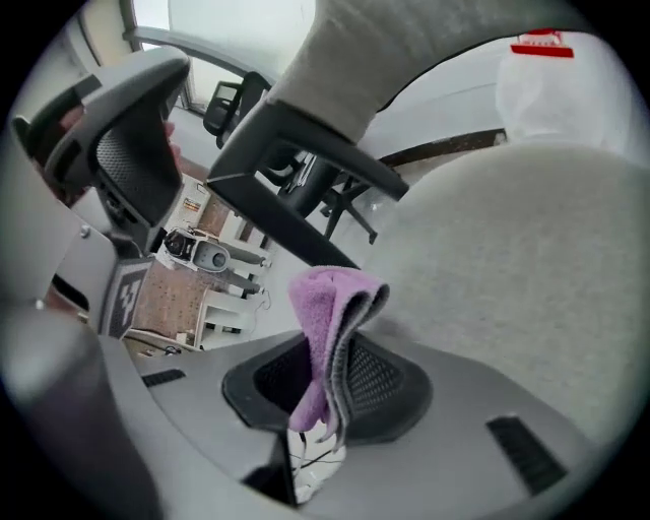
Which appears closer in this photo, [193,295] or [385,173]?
[385,173]

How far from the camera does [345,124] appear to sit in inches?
5.84

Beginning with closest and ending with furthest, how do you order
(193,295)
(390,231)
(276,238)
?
(276,238)
(390,231)
(193,295)

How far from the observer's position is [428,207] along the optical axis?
154 millimetres

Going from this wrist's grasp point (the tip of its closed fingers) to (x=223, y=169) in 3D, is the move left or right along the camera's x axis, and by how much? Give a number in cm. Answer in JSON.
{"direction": "left", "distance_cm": 8.5}

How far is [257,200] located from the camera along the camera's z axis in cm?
12.9

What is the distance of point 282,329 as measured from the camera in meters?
1.298

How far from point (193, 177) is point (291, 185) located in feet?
8.086

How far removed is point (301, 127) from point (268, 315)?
1.811 metres

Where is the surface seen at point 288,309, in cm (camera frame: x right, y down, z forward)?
(-36.1, 49.5, 134.1)

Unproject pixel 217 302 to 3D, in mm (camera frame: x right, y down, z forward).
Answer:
(-1671, 706, 1971)

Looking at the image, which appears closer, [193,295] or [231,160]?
[231,160]

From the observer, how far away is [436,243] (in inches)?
5.20

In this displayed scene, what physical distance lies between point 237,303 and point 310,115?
8.687ft

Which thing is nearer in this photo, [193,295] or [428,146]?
[428,146]

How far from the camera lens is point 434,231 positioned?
138 mm

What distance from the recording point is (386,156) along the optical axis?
2.792 ft

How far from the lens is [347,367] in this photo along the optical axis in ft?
0.292

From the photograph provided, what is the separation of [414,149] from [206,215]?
9.640 feet

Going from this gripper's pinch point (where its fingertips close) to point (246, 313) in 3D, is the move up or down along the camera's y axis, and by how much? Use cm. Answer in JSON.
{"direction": "down", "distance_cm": 84.7}

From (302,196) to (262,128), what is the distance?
1.735 ft

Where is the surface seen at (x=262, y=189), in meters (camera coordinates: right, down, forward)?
(-0.061, -0.062, 0.129)

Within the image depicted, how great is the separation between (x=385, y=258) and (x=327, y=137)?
0.514 feet

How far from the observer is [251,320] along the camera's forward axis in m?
1.989

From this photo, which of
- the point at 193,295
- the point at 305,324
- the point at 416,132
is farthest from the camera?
the point at 193,295

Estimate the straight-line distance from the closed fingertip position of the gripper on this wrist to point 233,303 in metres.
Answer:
2.606

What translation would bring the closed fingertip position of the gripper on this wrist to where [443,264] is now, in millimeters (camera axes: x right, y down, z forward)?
(111, -45, 13)
